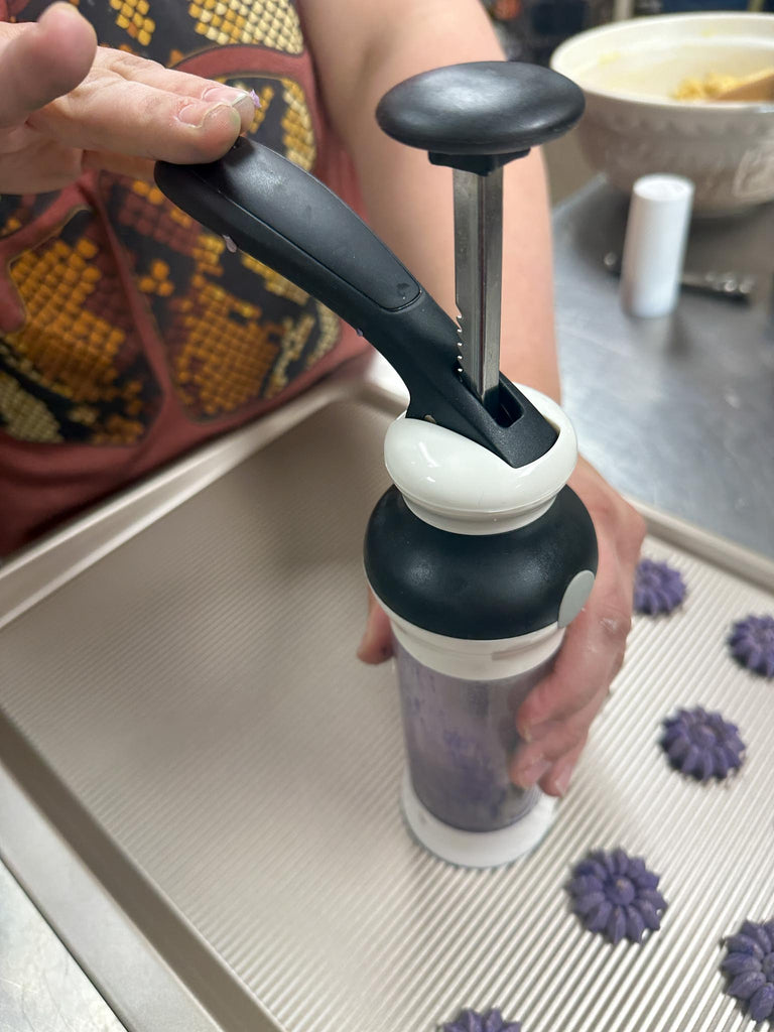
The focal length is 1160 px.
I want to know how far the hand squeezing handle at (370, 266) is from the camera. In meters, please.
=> 0.32 m.
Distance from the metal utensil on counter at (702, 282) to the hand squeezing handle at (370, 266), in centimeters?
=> 46 cm.
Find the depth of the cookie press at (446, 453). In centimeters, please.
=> 33 cm.
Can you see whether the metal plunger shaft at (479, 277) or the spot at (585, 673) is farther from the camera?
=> The spot at (585, 673).
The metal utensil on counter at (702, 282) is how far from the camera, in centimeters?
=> 72 cm.
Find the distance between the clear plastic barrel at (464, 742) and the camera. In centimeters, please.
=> 41 cm.
